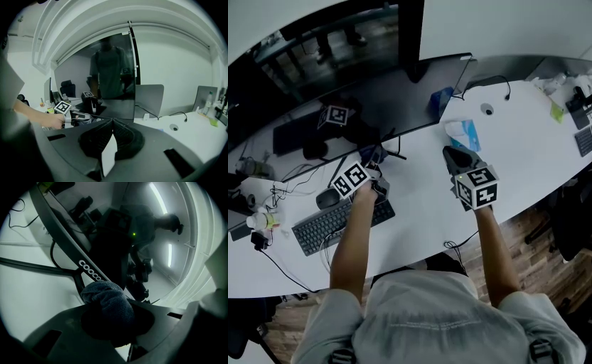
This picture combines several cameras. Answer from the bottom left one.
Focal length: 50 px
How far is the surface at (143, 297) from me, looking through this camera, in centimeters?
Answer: Somewhere near 113.6 centimetres.
